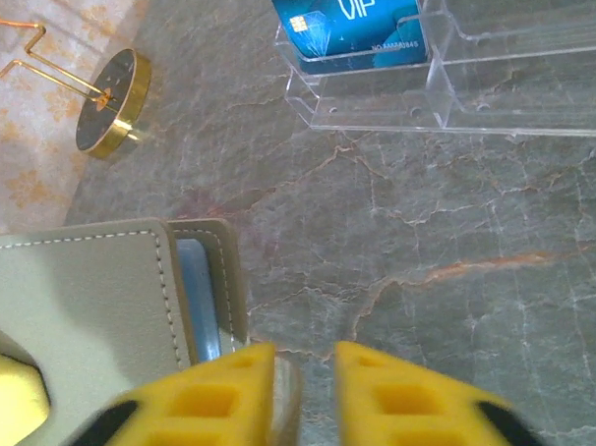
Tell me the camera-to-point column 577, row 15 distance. Its depth is about 16.0 cm.
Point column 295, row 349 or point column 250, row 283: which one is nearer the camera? That's point column 295, row 349.
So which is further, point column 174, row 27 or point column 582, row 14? I'd go with point column 174, row 27.
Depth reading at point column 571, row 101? It's 16.5 cm away.
